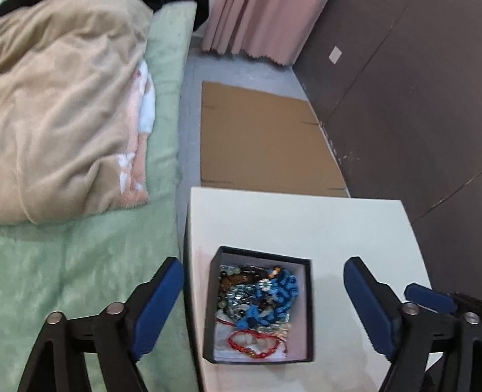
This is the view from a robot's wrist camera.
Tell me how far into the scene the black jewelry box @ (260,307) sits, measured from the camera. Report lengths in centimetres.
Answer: 23.1 cm.
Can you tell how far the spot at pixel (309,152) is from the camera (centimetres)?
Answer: 114.5 cm.
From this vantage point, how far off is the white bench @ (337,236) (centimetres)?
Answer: 35.5 cm.
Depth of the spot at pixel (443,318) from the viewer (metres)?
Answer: 0.054 m.
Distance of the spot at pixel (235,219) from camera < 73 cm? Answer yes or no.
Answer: Yes.
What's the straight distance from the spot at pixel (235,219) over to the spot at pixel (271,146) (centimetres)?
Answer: 82.2 cm.
